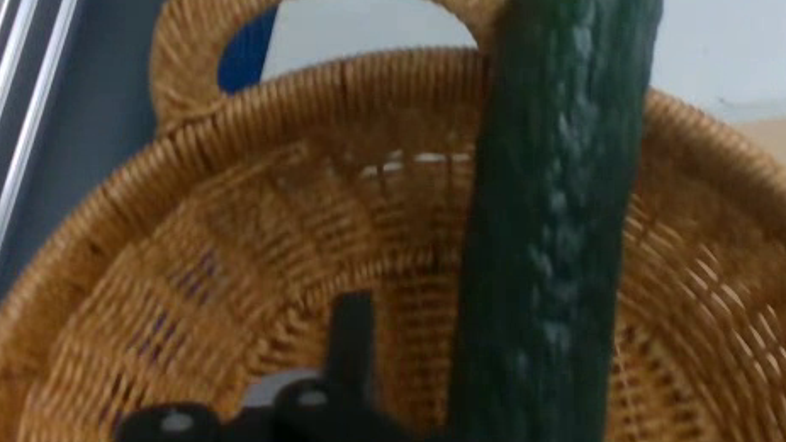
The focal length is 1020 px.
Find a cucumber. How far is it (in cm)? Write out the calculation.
Pixel: (562, 123)
Edges: (475, 160), (633, 181)
Apparent span = √((633 − 475)² + (181 − 160)²) = 159 px
True span ≈ 3.7 cm
Distance from the camera = focal length × true span / apparent span = 1020 × 3.7 / 159 = 23.7 cm
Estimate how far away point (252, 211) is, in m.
0.32
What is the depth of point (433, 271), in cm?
34.2
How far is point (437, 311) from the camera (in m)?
0.34
